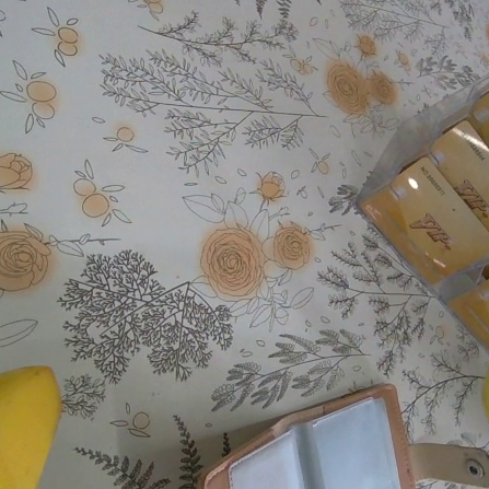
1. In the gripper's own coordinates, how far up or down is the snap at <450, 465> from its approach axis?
down 16.1 cm
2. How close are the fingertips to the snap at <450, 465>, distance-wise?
21.5 cm
